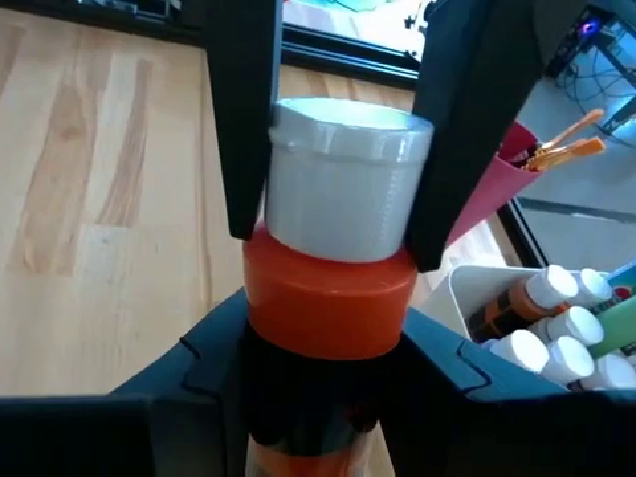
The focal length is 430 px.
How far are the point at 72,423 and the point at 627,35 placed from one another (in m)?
3.858

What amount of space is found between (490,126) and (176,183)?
13.91 inches

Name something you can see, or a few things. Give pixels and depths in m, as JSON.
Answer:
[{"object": "red-orange paint bottle", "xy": [329, 298], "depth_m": 0.069}]

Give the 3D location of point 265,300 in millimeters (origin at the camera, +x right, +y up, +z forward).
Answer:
(-9, -11, 74)

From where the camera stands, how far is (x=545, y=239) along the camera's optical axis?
2.063 m

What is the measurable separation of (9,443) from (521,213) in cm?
55.8

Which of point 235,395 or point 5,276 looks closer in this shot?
point 235,395

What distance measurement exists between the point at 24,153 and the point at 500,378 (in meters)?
0.401

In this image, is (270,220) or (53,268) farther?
(53,268)

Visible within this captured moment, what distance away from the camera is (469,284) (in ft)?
1.186

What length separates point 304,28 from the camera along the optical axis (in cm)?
60.1

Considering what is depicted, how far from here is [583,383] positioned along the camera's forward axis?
0.999 feet

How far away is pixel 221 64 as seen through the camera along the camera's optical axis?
0.065 meters

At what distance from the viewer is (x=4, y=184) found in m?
0.319

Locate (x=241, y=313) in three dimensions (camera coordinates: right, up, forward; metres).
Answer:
(-0.016, -0.015, 0.088)

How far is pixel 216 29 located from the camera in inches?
2.50

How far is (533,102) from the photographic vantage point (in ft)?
9.473

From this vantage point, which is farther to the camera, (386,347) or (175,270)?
(175,270)
